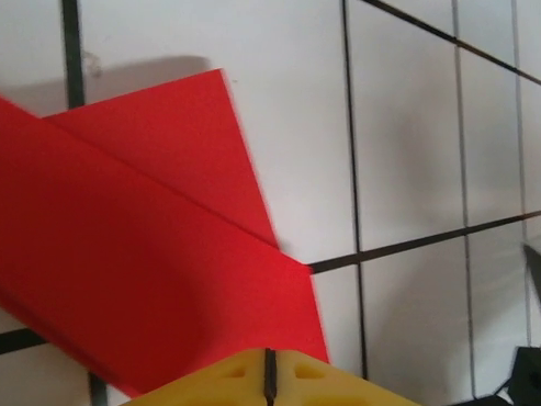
Depth reading at the creased red layers @ (x=135, y=254)? Tell me briefly. Answer: Somewhere near 0.097m.
Depth reading at the point at (x=514, y=262)? Tell me briefly. Answer: Somewhere near 0.285m.
Depth reading at the point at (x=284, y=184)? Tell me briefly. Answer: Somewhere near 0.135m.
Depth reading at the point at (x=503, y=261)? Tell me briefly. Answer: Somewhere near 0.270m.
Depth reading at the point at (x=516, y=85)? Tell me briefly. Answer: Somewhere near 0.298m.
Depth reading at the point at (x=178, y=402)? Tell me briefly. Answer: Somewhere near 0.069m.
At what distance from the camera does the point at (x=243, y=365) appear? Tell me briefly. Answer: 0.082m.
For this image, determine the depth of the point at (x=217, y=223). Answer in a sentence. Answer: Its depth is about 0.114m.
